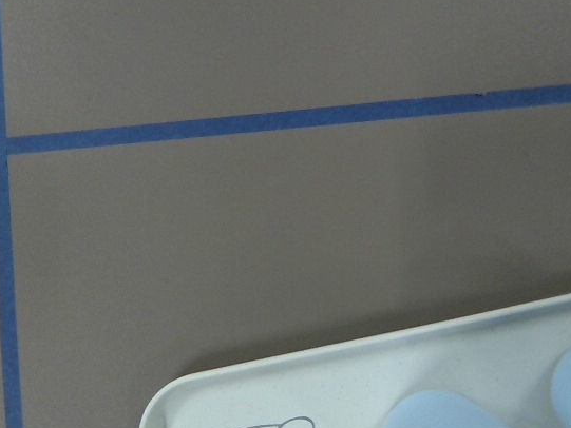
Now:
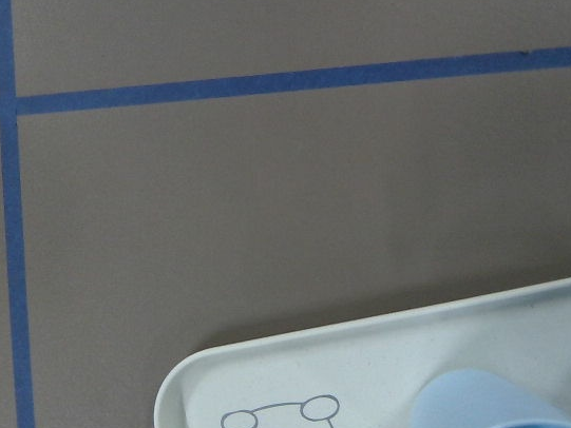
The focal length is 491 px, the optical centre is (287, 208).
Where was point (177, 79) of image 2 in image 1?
[159, 120]
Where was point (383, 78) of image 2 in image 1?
[350, 118]
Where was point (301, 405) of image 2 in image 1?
[278, 427]
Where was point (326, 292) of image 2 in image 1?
[300, 319]
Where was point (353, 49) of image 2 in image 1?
[322, 91]
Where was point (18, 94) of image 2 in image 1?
[9, 135]
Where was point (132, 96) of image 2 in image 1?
[116, 136]
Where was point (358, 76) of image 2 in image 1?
[327, 117]
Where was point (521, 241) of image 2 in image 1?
[481, 269]
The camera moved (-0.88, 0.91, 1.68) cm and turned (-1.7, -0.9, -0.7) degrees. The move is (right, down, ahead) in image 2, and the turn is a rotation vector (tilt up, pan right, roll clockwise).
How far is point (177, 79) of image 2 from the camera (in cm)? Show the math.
Same point in image 1: (159, 120)
Lens distortion: small
Corrected for the turn = (159, 120) rotated by (1.7, 0.9, 0.7) degrees = (168, 104)
Parallax in y = 104 − 79 = 25 px
Pixels from centre = 104 − 208 = -104 px
Depth = (focal length × move down − pixels from centre × move ahead) / parallax = (491 × 0.91 − (-104) × 1.68) / 25 = (446.81 − (-174.72)) / 25 = 621.53 / 25 = 24.9 cm
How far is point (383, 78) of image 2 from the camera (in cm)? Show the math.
Same point in image 1: (350, 118)
Lens distortion: small
Corrected for the turn = (350, 118) rotated by (1.7, 0.9, 0.7) degrees = (359, 103)
Parallax in y = 103 − 78 = 25 px
Pixels from centre = 103 − 208 = -105 px
Depth = (focal length × move down − pixels from centre × move ahead) / parallax = (491 × 0.91 − (-105) × 1.68) / 25 = (446.81 − (-176.4)) / 25 = 623.21 / 25 = 24.9 cm
